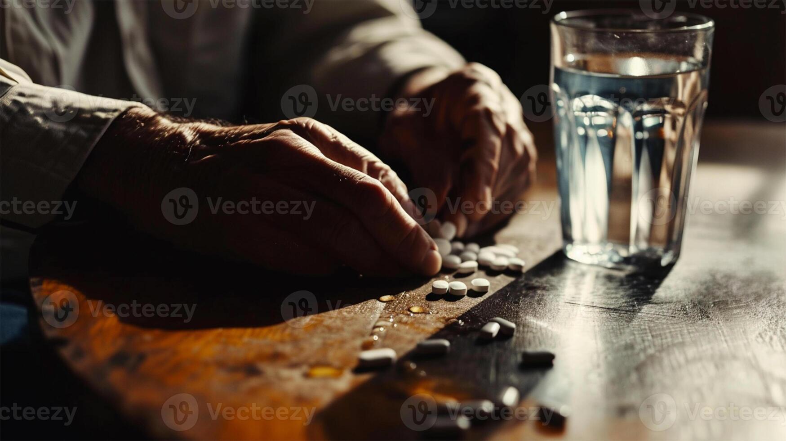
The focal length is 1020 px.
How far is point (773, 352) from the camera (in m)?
0.40
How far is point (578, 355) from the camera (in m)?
0.39
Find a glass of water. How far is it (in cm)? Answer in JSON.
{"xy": [626, 130], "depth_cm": 49.0}
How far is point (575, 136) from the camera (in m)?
0.50
